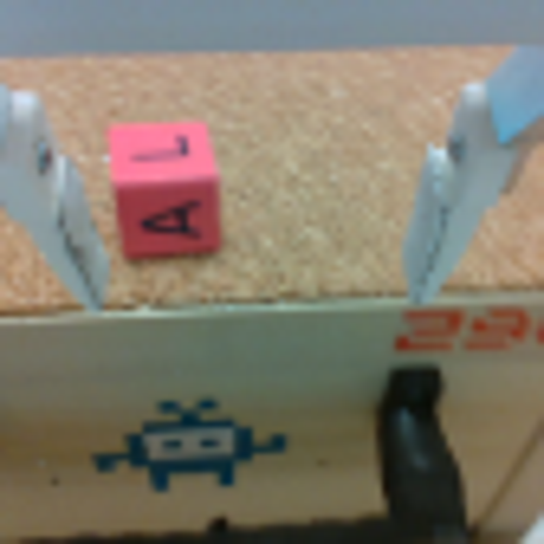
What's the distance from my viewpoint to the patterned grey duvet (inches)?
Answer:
I can't spot any patterned grey duvet.
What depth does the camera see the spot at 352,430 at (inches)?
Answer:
12.8 in
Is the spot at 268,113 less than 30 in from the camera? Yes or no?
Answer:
yes
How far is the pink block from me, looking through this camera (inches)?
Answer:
9.1 in
